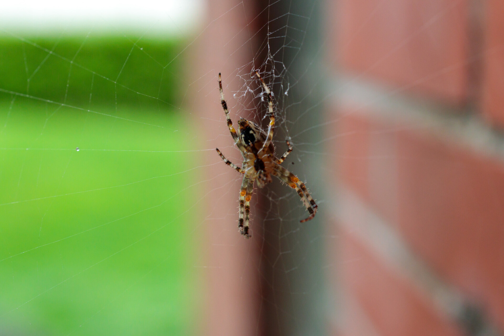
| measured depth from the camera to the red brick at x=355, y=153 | 453 millimetres |
